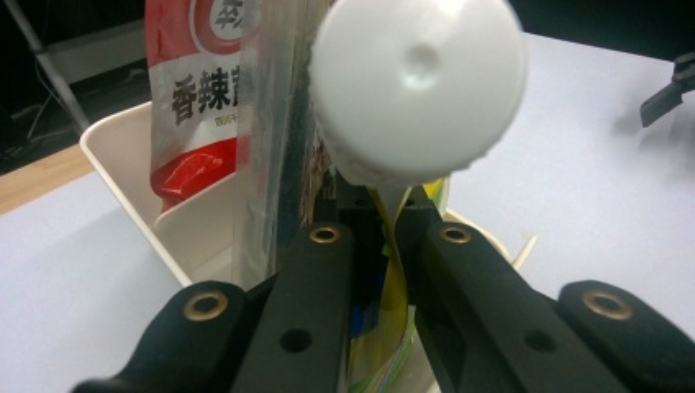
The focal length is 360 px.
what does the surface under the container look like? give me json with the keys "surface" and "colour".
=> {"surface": "flat tabletop", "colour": "white"}
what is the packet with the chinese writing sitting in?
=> a cream-coloured bin
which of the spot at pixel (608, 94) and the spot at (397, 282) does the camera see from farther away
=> The spot at pixel (608, 94).
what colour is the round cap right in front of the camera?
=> the round cap is white.
